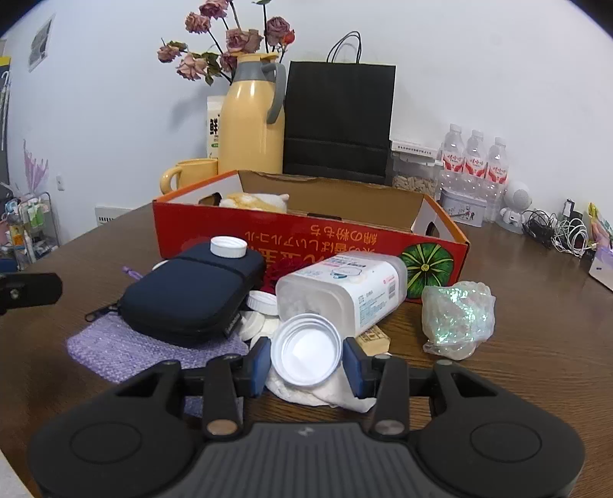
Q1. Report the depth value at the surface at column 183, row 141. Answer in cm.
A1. Roughly 80.3 cm from the viewpoint.

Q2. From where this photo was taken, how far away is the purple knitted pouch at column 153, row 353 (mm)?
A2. It's about 131 mm away.

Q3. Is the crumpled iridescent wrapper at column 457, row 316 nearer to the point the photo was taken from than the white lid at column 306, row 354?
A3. No.

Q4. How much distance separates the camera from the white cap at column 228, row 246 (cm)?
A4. 21.6 cm, roughly.

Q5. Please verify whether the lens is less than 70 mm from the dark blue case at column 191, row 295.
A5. No.

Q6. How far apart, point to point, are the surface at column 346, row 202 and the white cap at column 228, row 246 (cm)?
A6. It comes to 28.9 cm.

